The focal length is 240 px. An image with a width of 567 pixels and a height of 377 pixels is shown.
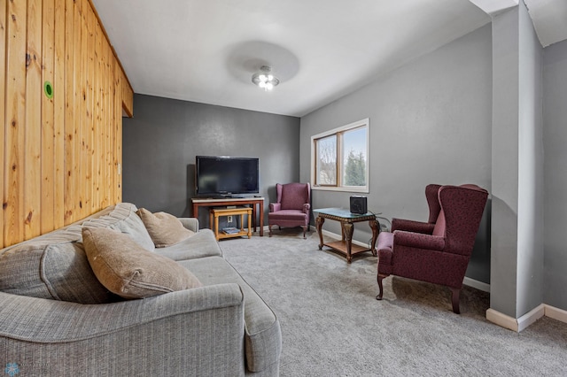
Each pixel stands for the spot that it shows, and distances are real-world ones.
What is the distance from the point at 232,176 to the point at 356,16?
3206 mm

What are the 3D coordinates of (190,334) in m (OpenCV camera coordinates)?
(-0.32, 0.51, 0.81)

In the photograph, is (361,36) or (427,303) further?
(361,36)

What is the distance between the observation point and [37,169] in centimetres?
119

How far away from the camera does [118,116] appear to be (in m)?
2.97

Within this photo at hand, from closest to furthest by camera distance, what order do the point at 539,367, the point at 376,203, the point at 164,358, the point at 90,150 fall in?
1. the point at 164,358
2. the point at 539,367
3. the point at 90,150
4. the point at 376,203

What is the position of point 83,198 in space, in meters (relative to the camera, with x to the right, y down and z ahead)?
(-1.51, 0.08, 1.78)

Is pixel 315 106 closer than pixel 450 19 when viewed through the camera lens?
No

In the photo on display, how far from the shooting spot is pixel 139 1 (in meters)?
1.93

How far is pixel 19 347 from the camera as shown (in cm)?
62

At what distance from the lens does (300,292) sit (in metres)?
2.21

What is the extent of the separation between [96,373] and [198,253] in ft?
3.79

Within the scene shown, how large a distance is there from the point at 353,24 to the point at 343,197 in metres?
2.57

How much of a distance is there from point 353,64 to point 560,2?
1689 millimetres

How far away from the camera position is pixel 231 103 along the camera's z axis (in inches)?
175

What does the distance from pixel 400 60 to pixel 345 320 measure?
2.93 metres

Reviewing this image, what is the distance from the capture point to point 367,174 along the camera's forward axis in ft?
11.6

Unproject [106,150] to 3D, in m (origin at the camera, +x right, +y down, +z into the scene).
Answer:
(-1.87, -0.40, 2.48)

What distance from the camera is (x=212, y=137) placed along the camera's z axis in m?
4.55

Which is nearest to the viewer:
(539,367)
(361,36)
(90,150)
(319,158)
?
(539,367)

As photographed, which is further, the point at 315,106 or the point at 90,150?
the point at 315,106

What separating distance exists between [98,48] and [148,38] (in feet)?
1.60

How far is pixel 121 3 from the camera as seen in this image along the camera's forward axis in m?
1.95
